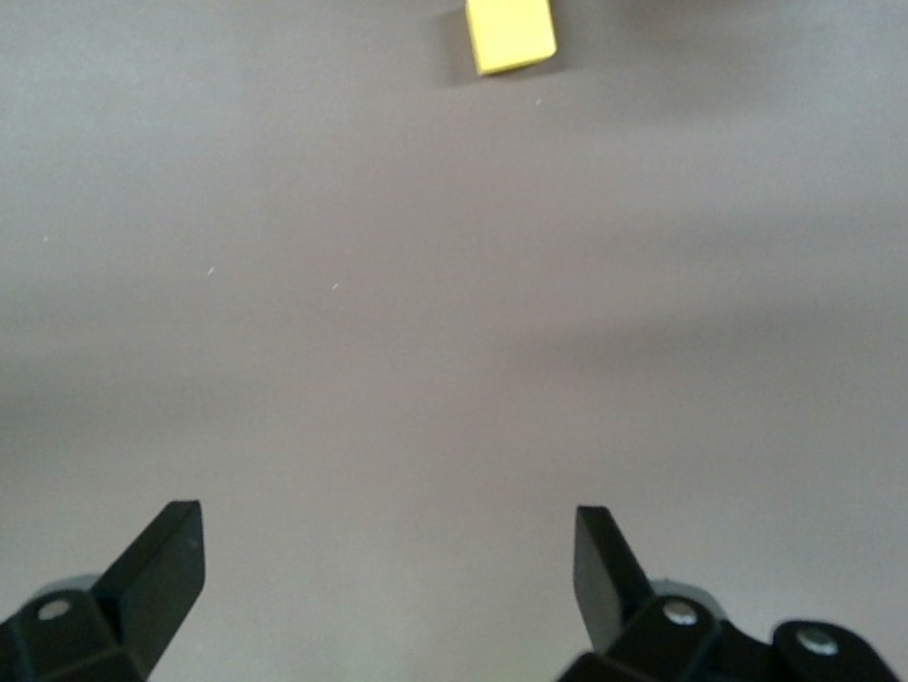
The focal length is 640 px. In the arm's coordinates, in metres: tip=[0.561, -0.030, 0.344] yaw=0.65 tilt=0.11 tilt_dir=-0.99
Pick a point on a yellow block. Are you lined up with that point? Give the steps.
Yellow block: at (507, 13)
Spot straight below the gripper: (421, 268)
Error right in the image ≈ 0.060 m
Error up in the image ≈ 0.177 m
Image right, in the arm's axes = (cos(yaw), sin(yaw)) = (cos(0.65), sin(0.65)) = (0.796, 0.605)
Image up, in the arm's axes = (-sin(yaw), cos(yaw)) = (-0.605, 0.796)
Move = error right · image right + error up · image up = 0.060 · (0.796, 0.605) + 0.177 · (-0.605, 0.796) = (-0.059, 0.177) m
Goal = tip + move = (0.561, -0.030) + (-0.059, 0.177) = (0.502, 0.147) m
Distance to move = √((-0.059)² + 0.177²) = 0.187 m
Lined up (within 0.02 m)? 0.187 ≥ 0.02, so no
